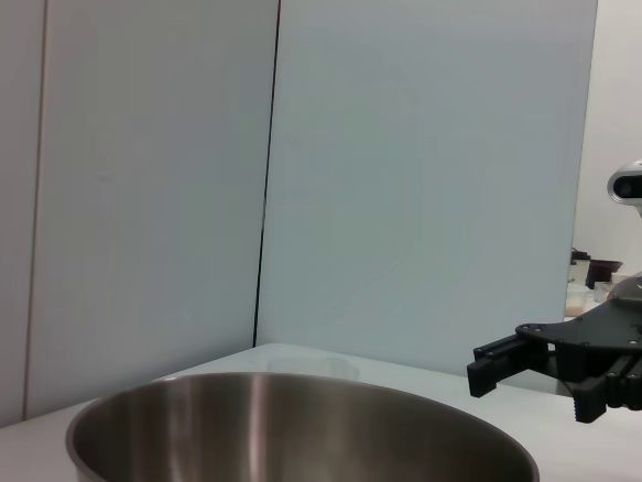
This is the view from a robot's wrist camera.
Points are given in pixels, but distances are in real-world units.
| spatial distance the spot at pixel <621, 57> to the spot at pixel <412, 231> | 198.0cm. |
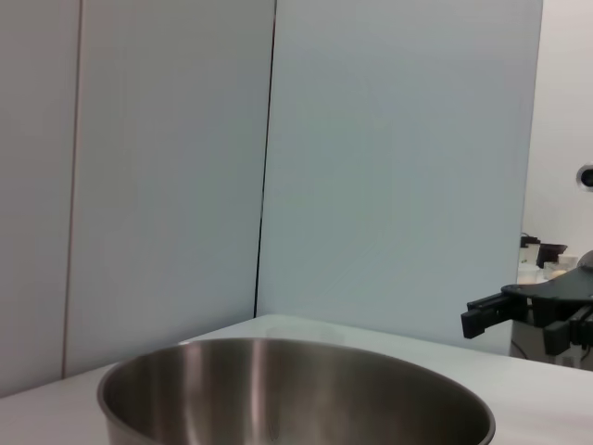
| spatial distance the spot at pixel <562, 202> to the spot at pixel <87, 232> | 231.1cm. |
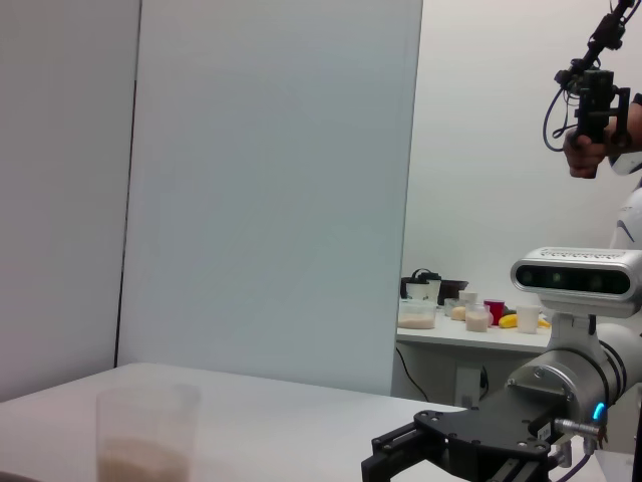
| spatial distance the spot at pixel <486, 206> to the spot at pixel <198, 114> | 193.5cm. |
